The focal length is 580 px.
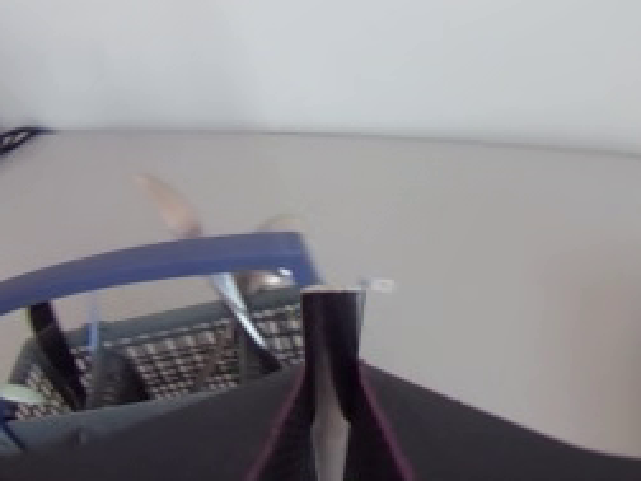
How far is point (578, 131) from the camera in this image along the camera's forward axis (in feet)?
2.107

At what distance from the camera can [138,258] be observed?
25.2cm

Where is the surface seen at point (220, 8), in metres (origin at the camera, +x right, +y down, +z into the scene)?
(-0.137, -0.311, 0.728)

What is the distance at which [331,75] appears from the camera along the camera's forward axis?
2.397ft

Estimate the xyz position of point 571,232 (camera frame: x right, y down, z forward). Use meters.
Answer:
(0.246, -0.007, 0.532)

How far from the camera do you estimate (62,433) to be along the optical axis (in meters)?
0.306

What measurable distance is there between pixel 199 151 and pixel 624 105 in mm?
569

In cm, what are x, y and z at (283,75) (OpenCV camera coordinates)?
(-5.0, -22.3, 75.8)

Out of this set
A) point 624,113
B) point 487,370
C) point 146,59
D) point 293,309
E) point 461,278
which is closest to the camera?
point 293,309

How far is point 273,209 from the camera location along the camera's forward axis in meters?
0.657

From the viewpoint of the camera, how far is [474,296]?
493mm

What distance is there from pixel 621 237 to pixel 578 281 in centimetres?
8.2

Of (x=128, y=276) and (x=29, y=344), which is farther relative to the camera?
(x=29, y=344)

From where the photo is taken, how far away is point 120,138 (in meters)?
0.911

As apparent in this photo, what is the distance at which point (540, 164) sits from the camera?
0.633m

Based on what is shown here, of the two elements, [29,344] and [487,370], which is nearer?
[29,344]

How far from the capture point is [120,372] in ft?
1.191

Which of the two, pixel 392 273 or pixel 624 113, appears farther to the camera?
pixel 624 113

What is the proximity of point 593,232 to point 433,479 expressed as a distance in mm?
541

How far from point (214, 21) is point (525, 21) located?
1.342 feet

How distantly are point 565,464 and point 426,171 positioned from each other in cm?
62.8

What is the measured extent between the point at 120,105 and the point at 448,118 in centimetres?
54.2

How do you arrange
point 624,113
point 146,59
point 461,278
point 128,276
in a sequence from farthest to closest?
point 146,59 > point 624,113 > point 461,278 > point 128,276
